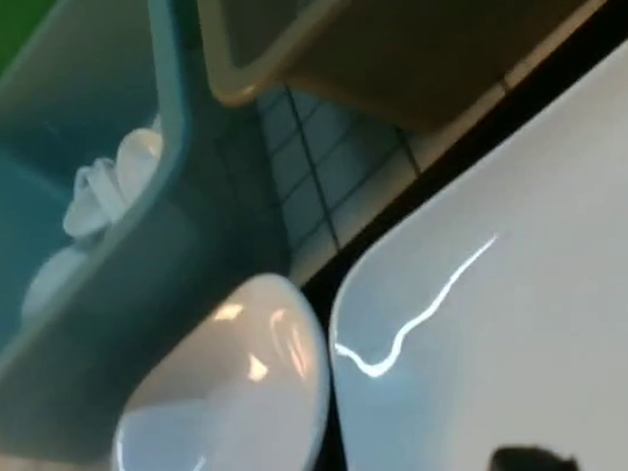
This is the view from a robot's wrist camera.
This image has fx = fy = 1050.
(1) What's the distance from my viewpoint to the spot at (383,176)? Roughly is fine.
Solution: Maybe 46 cm.
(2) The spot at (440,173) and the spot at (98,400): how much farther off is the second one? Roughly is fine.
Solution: About 8 cm further away.
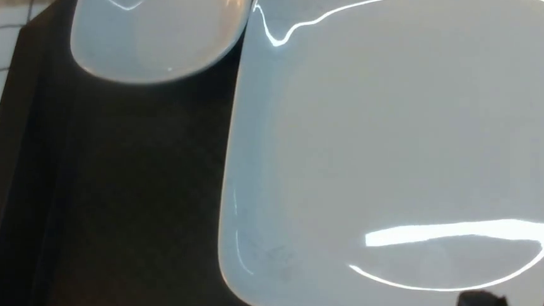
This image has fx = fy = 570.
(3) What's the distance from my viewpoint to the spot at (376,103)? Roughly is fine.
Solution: Maybe 36 cm.
